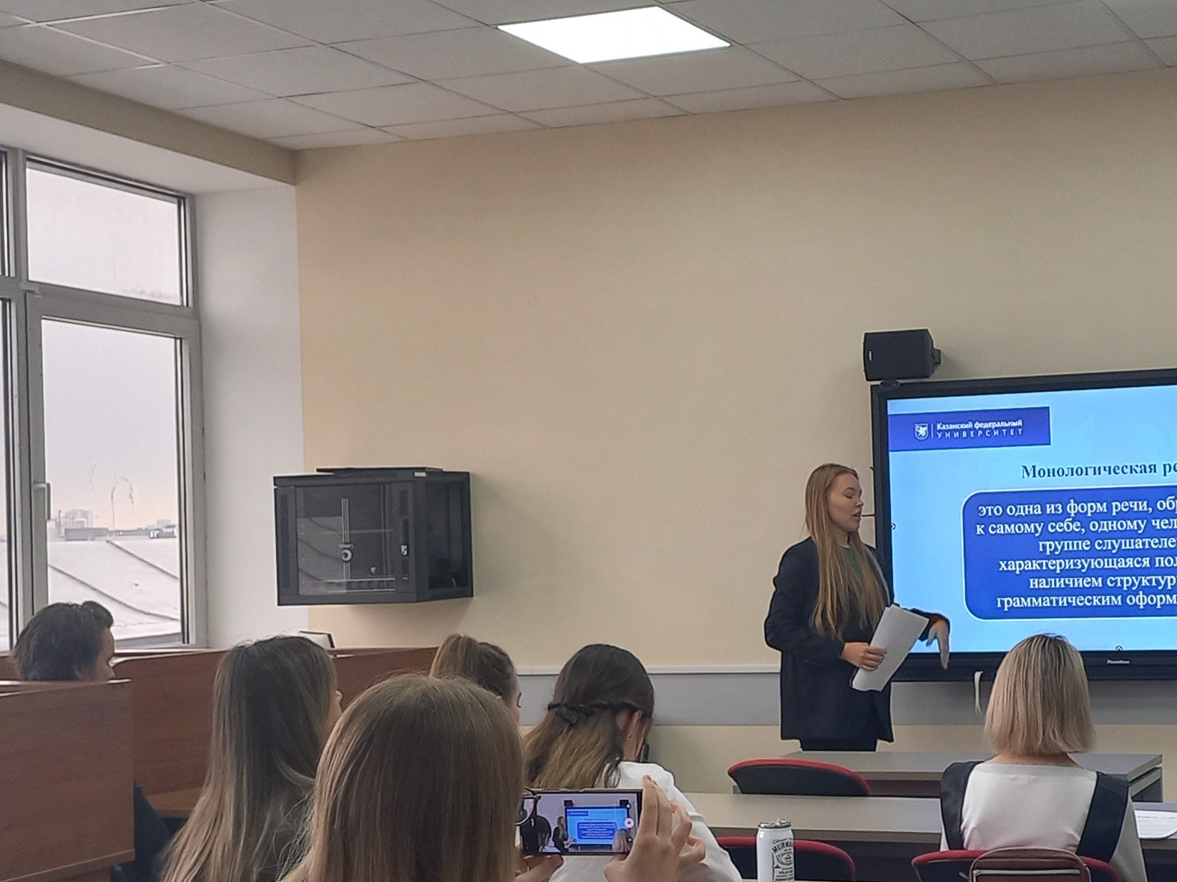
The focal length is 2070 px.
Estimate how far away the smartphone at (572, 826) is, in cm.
234.0
